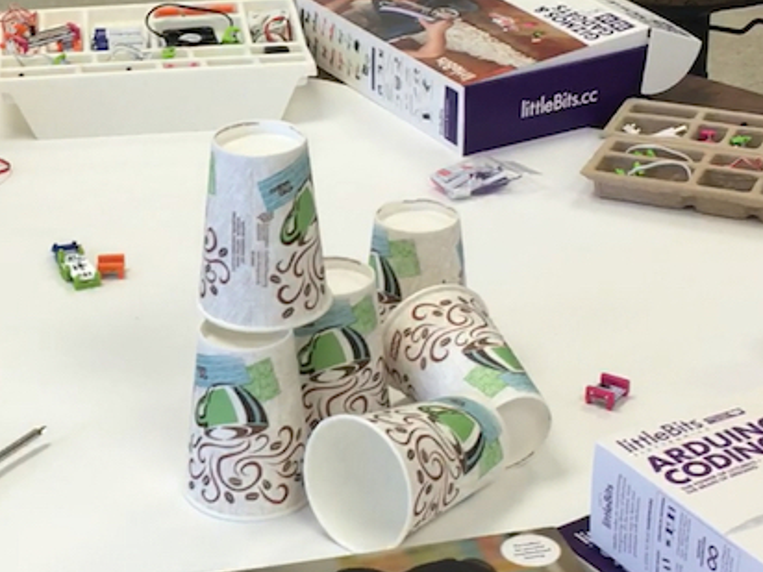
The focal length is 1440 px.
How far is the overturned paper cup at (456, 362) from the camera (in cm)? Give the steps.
Edges: (409, 296), (514, 465)
Physical span ≈ 12.6 cm
Apparent span = √((514 − 409)² + (465 − 296)²) = 199 px
Depth = focal length × physical span / apparent span = 1440 × 12.6 / 199 = 91.2 cm
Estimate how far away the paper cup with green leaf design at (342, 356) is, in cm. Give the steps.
Edges: (329, 258), (347, 414)
Physical span ≈ 9.6 cm
Apparent span = √((347 − 329)² + (414 − 258)²) = 157 px
Depth = focal length × physical span / apparent span = 1440 × 9.6 / 157 = 88.1 cm
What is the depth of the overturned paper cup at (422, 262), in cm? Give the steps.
Edges: (385, 204), (385, 315)
Physical span ≈ 7.6 cm
Apparent span = 315 − 204 = 111 px
Depth = focal length × physical span / apparent span = 1440 × 7.6 / 111 = 98.6 cm
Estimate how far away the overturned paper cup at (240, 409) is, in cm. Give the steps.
Edges: (253, 333), (243, 521)
Physical span ≈ 11.2 cm
Apparent span = √((253 − 243)² + (521 − 333)²) = 188 px
Depth = focal length × physical span / apparent span = 1440 × 11.2 / 188 = 85.8 cm
